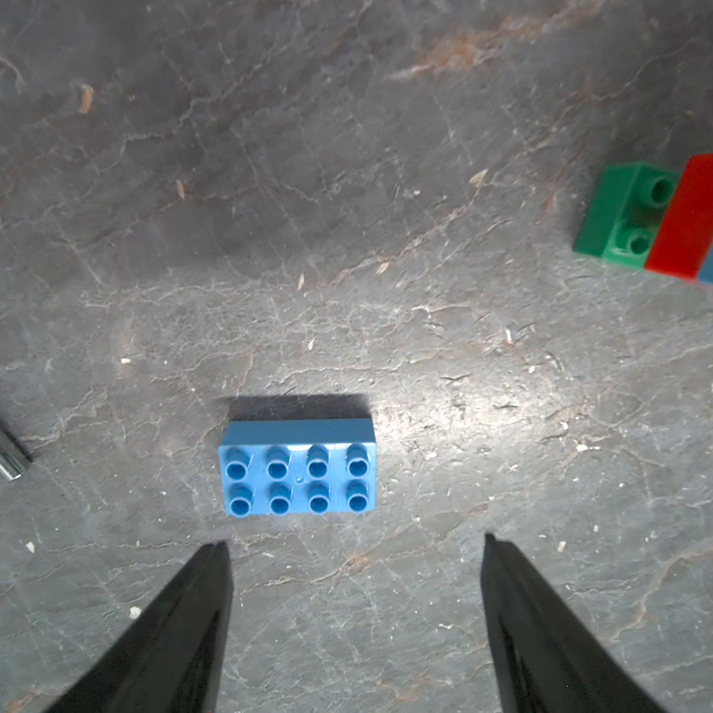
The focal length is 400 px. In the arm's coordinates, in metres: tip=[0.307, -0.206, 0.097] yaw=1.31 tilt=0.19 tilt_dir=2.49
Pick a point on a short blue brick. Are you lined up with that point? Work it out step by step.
Short blue brick: pixel (295, 466)
Going straight down, the gripper lands at: (336, 409)
Error right in the picture ~ -0.018 m
Error up in the picture ~ -0.015 m
Picture right, in the arm's axes = (cos(yaw), sin(yaw)) = (cos(1.31), sin(1.31)) = (0.258, 0.966)
Picture up, in the arm's axes = (-sin(yaw), cos(yaw)) = (-0.966, 0.258)
Move = error right * picture right + error up * picture up = -0.018 * (0.258, 0.966) + (-0.015) * (-0.966, 0.258) = (0.010, -0.021) m
Target = tip + move = (0.307, -0.206) + (0.010, -0.021) = (0.317, -0.227) m
Length of the move = sqrt(0.010**2 + (-0.021)**2) = 0.023 m
Lined up (within 0.02 m)? 0.023 >= 0.02, so no
